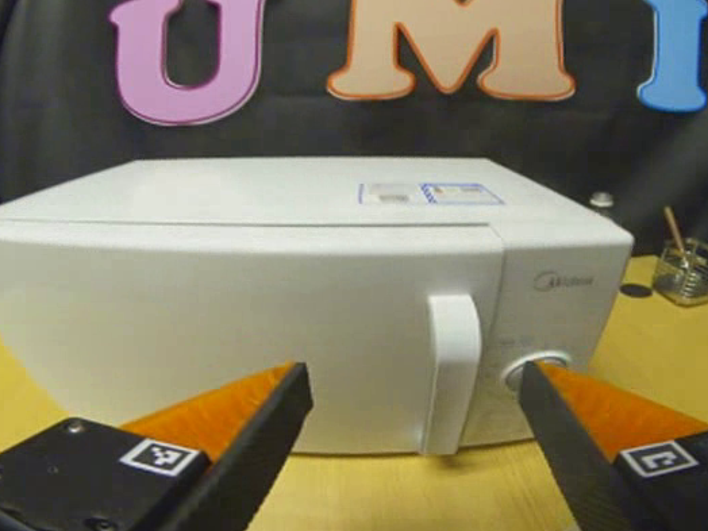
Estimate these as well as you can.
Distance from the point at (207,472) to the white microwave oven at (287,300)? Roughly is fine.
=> 0.13m
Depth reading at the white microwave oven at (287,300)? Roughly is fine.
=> 0.22m
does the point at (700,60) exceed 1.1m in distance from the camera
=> no
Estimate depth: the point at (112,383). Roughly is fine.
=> 0.25m
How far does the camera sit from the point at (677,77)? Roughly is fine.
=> 0.46m
